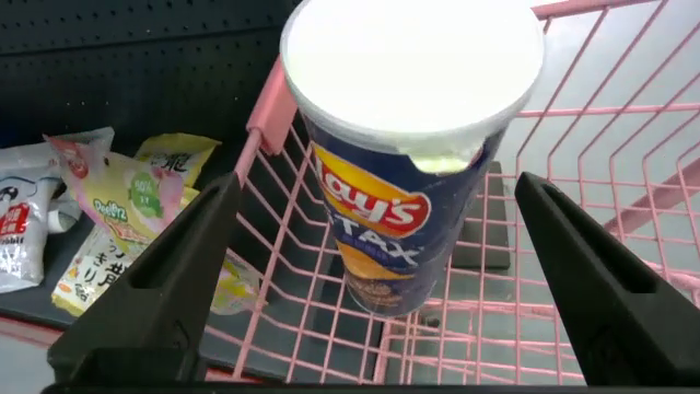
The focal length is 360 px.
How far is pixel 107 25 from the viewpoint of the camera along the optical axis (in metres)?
0.393

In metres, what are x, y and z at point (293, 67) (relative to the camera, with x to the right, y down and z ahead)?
(-0.015, -0.035, 0.094)

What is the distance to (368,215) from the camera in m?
0.126

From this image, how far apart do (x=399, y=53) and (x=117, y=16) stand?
417 millimetres

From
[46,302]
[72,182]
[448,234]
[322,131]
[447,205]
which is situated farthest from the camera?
[46,302]

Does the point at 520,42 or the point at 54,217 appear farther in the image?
the point at 54,217

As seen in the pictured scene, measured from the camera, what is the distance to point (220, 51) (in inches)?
15.09

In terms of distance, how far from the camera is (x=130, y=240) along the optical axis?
0.325 meters

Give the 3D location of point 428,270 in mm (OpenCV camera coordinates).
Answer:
(39, 35, 178)

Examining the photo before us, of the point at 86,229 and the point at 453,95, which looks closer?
the point at 453,95

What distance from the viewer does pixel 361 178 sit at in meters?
0.105

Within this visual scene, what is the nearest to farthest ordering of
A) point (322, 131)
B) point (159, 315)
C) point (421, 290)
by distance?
1. point (159, 315)
2. point (322, 131)
3. point (421, 290)

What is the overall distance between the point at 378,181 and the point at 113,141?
62.4 centimetres

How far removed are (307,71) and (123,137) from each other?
59.9cm

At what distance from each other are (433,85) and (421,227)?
0.055m

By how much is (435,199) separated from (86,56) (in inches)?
20.43

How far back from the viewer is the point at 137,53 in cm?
41.8

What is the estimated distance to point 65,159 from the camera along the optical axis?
0.309 m

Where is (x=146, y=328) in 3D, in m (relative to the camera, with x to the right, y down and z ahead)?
(-0.039, 0.024, 0.068)

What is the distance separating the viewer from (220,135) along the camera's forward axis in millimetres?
501

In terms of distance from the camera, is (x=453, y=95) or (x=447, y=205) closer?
(x=453, y=95)

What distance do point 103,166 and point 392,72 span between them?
0.277m

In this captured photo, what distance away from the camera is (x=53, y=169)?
514mm
